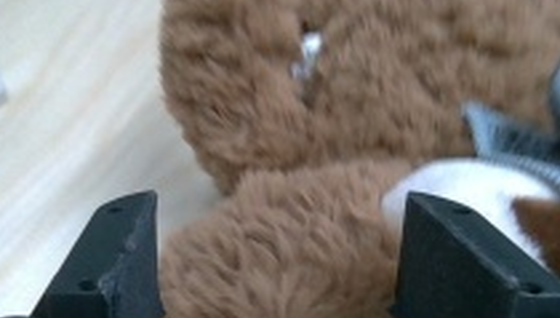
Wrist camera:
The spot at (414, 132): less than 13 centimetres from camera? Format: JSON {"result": false}
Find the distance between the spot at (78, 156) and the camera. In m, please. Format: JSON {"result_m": 0.268}
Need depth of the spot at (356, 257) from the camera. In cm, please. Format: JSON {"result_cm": 13.6}
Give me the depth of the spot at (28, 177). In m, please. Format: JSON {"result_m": 0.252}
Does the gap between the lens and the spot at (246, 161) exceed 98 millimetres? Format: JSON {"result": true}
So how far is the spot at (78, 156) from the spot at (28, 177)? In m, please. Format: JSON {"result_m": 0.026}
